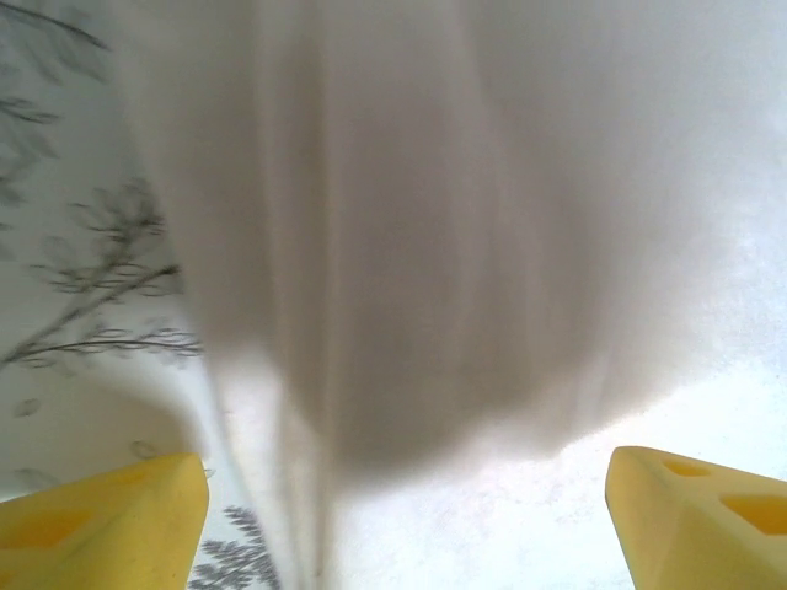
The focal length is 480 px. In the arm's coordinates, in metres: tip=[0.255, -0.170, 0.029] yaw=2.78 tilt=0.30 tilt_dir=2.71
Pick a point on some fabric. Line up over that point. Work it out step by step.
Fabric: at (480, 242)
Spot straight below the gripper: (384, 416)
Gap right in the image ≈ 0.020 m
Gap up in the image ≈ 0.040 m
Image right, in the arm's axes = (cos(yaw), sin(yaw)) = (cos(2.78), sin(2.78)) = (-0.935, 0.354)
Image up, in the arm's axes = (-sin(yaw), cos(yaw)) = (-0.354, -0.935)
Move = gap right · image right + gap up · image up = 0.020 · (-0.935, 0.354) + 0.040 · (-0.354, -0.935) = (-0.033, -0.030) m
Goal = tip + move = (0.255, -0.170) + (-0.033, -0.030) = (0.222, -0.200) m
Distance to move = √((-0.033)² + (-0.030)²) = 0.045 m
Already lined up (within 0.02 m)? 0.045 ≥ 0.02, so no
